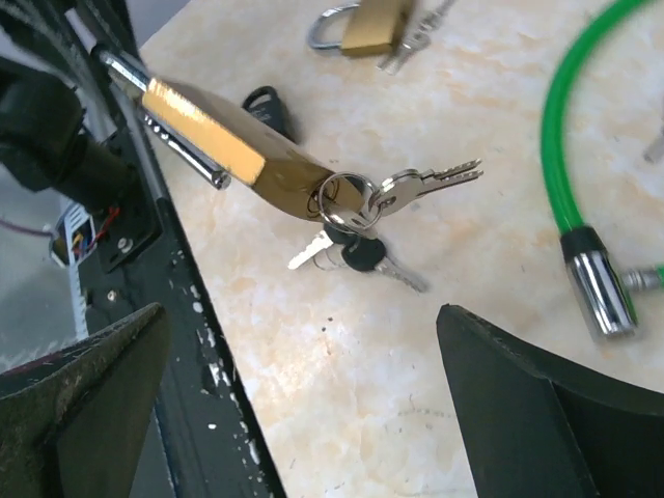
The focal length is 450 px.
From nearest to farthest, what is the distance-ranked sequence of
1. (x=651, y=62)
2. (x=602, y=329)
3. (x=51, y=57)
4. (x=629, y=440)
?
(x=629, y=440) < (x=51, y=57) < (x=602, y=329) < (x=651, y=62)

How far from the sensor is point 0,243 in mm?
546

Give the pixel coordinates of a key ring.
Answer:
(341, 199)

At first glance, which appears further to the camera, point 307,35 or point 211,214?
point 307,35

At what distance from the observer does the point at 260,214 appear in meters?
0.367

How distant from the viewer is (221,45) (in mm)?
520

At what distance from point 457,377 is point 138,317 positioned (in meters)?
0.094

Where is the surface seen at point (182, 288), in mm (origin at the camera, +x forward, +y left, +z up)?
(369, 125, -33)

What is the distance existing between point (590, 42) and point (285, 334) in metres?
0.274

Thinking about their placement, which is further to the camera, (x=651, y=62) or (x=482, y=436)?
(x=651, y=62)

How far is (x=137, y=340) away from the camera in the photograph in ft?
0.384

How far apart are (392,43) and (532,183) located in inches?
6.97

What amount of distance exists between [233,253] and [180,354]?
8.8cm

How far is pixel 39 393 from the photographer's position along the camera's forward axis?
0.076 m

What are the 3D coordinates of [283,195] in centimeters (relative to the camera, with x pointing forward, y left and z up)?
(11.6, 1.3, 1.4)

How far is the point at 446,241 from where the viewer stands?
0.924 ft

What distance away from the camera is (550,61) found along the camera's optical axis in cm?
30.5

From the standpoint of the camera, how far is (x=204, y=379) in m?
0.319
